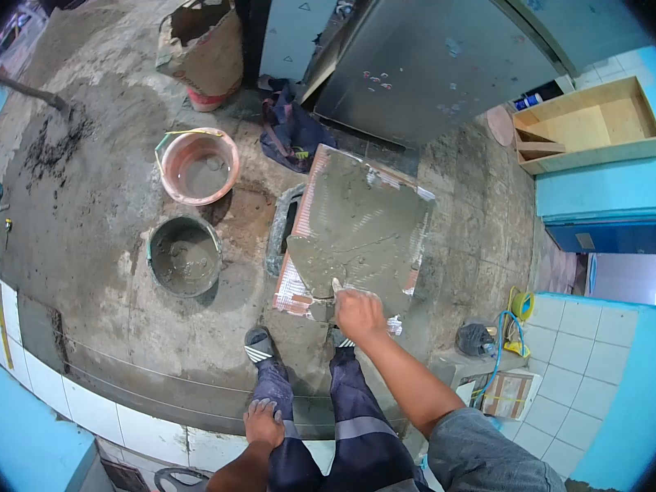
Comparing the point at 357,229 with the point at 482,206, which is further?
the point at 482,206

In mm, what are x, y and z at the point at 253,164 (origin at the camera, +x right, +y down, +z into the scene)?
(-318, -351, 1016)

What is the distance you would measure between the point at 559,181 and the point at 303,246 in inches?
85.88

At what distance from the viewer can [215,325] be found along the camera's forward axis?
3.160 feet

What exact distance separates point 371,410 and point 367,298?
440 mm

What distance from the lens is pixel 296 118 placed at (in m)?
0.808

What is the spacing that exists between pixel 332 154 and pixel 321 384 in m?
1.016

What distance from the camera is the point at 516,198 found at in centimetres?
159.7

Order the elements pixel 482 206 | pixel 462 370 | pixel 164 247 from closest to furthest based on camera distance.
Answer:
pixel 164 247 < pixel 462 370 < pixel 482 206

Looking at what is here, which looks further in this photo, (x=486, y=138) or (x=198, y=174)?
(x=486, y=138)

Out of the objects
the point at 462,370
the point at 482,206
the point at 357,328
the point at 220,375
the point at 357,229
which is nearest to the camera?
the point at 357,328

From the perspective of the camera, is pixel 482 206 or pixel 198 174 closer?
pixel 198 174

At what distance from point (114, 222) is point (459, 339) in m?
1.944

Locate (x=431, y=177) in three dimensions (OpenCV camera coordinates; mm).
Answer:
(577, -378, 1290)

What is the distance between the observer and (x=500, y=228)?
1.505 m

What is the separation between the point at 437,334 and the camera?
51.87 inches

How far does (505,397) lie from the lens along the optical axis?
126.9 centimetres

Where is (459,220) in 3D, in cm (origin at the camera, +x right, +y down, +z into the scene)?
(79.1, -15.3, 137.0)

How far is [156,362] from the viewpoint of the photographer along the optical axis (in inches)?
34.07

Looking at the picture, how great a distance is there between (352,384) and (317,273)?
0.560m

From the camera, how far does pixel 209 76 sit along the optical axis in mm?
686

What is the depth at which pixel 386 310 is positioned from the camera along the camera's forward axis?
0.621 metres

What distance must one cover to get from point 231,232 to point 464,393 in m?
1.694
